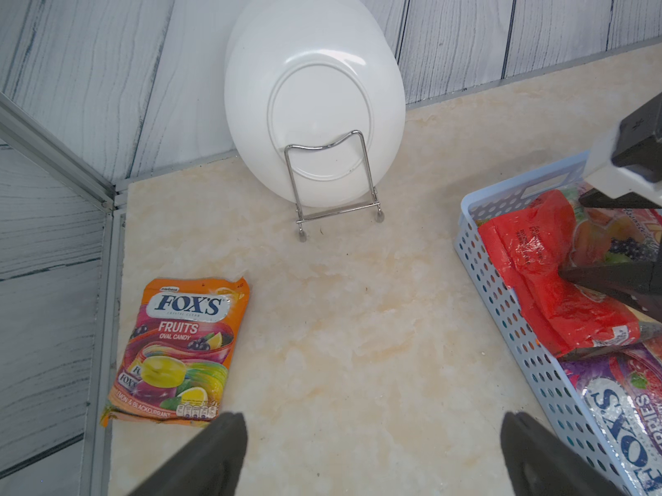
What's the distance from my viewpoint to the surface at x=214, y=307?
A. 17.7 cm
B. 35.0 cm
B

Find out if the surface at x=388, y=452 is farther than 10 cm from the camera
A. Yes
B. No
A

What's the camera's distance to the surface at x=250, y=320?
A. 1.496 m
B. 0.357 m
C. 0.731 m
B

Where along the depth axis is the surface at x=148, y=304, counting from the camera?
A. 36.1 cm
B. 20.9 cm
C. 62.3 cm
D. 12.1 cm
A

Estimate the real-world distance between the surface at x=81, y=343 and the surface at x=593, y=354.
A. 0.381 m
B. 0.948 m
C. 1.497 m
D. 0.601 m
D

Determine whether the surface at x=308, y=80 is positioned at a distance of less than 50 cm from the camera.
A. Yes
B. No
A

